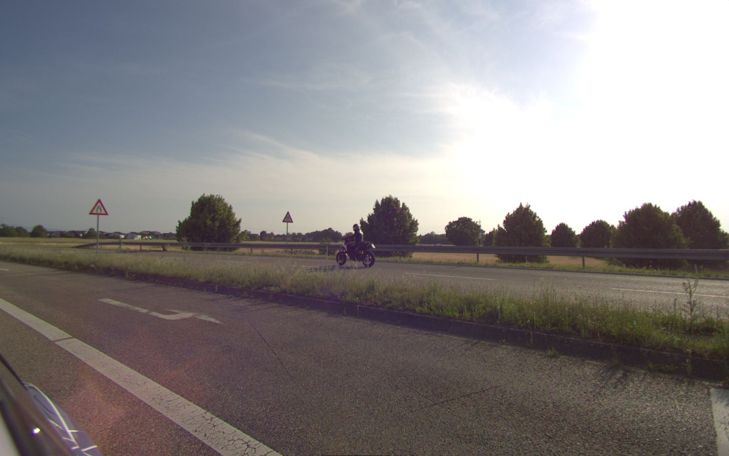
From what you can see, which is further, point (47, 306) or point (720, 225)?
point (720, 225)

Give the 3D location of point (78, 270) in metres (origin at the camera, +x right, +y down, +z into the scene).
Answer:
(-11.88, 1.80, 16.04)

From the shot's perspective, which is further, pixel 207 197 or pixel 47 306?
pixel 207 197

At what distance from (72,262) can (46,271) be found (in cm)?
98

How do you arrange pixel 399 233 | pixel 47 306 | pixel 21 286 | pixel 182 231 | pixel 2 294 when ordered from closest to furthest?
pixel 47 306 < pixel 2 294 < pixel 21 286 < pixel 399 233 < pixel 182 231

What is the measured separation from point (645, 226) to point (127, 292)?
4176cm

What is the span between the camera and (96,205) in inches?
679

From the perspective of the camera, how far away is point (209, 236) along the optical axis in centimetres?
3506

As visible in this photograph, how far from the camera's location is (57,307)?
8.07 m

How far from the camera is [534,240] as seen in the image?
30.8 meters

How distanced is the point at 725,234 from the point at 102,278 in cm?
6256

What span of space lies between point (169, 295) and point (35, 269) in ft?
44.6

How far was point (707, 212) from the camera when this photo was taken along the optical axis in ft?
151

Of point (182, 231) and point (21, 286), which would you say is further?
point (182, 231)

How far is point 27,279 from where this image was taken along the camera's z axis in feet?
44.7

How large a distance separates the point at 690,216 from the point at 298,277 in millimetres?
56590

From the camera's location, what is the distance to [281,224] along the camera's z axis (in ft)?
81.7

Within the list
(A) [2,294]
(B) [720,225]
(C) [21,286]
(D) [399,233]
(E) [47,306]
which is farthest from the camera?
(B) [720,225]

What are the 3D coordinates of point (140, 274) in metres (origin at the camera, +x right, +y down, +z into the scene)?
(-7.37, 1.57, 12.80)

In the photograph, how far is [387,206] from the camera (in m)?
31.4

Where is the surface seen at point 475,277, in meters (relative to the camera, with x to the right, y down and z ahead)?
(3.65, 1.54, 11.83)

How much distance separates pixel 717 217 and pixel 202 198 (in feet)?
198

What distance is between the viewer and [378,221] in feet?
101
